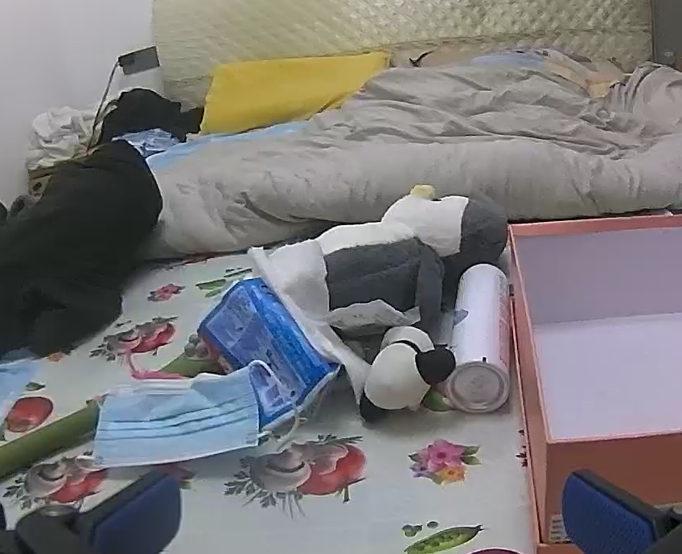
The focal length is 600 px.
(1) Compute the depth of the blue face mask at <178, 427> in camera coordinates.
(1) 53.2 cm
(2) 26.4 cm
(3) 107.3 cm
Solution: 1
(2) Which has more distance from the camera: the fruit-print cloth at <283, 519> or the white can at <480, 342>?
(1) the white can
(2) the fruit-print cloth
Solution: 1
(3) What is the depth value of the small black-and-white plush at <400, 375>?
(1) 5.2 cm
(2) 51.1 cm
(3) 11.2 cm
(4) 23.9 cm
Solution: 2
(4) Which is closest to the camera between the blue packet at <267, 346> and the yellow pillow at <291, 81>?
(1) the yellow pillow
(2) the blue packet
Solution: 2
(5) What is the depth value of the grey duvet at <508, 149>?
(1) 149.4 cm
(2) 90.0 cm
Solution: 2
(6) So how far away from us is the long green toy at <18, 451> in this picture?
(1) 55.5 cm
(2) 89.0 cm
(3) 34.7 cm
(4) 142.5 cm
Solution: 1
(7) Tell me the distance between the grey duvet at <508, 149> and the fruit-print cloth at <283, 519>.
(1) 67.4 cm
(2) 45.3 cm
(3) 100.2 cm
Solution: 1
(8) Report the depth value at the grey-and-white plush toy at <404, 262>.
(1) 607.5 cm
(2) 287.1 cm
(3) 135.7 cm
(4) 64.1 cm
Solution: 4
